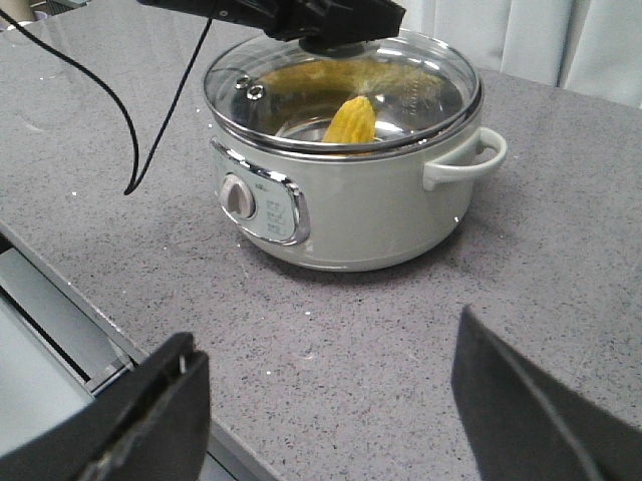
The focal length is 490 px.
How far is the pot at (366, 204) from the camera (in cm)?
39.0
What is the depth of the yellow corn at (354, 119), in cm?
49.0
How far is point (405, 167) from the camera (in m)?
0.359
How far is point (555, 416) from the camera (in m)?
0.075
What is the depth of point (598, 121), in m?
0.627
